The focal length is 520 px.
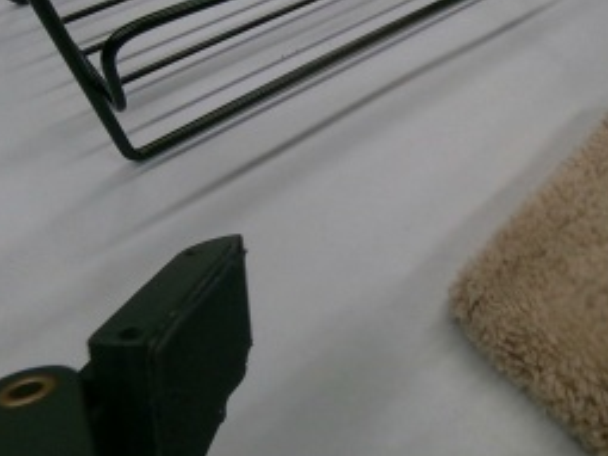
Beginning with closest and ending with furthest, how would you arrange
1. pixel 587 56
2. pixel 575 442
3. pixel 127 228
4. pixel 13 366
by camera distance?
pixel 575 442, pixel 13 366, pixel 127 228, pixel 587 56

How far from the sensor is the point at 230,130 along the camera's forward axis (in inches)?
7.66

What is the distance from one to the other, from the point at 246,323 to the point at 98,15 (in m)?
0.186

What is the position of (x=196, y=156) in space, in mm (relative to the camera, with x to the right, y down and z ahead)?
(-37, -25, 189)

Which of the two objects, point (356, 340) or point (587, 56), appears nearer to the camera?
point (356, 340)

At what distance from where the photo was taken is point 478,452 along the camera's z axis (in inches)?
5.14

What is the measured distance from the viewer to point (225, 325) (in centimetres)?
8.8

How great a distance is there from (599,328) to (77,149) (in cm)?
17.8

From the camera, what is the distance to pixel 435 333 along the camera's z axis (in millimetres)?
149

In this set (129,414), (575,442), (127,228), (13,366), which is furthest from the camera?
(127,228)

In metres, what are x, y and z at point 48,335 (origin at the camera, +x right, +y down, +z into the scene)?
(-0.071, 0.030, 0.157)

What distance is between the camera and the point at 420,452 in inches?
5.20

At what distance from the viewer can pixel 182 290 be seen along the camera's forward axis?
80mm

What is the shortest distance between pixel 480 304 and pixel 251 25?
0.508 feet

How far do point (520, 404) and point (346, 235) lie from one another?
73 millimetres

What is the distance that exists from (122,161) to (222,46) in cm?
6.5

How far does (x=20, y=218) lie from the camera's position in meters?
0.179

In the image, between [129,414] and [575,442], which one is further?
[575,442]

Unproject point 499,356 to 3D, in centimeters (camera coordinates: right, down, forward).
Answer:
(5.3, 3.5, 13.5)

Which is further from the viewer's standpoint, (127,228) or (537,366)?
(127,228)

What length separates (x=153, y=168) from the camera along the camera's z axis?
7.36 inches

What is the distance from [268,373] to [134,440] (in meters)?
0.079

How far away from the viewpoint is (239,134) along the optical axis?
19.3 cm
